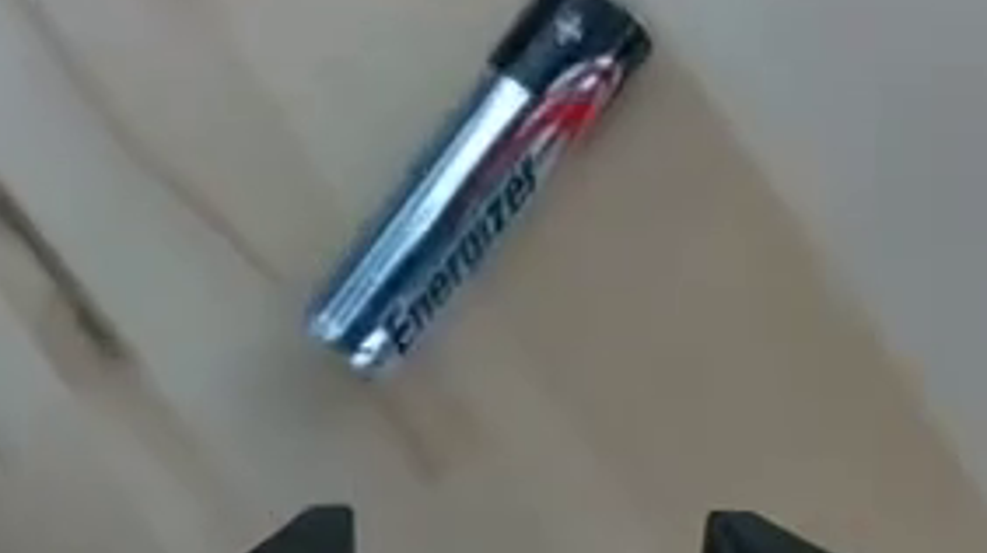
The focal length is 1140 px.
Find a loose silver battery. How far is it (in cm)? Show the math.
Position in the image: (481, 173)
Endpoints: (433, 143), (522, 212)
Apparent size = sqrt((522 - 433)^2 + (212 - 143)^2) = 113 px
Real size: about 1.3 cm
Depth = focal length * real size / apparent size = 1140 * 1.3 / 113 = 13.1 cm
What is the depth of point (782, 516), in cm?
13.8
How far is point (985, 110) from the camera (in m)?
0.13
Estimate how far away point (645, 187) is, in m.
0.14
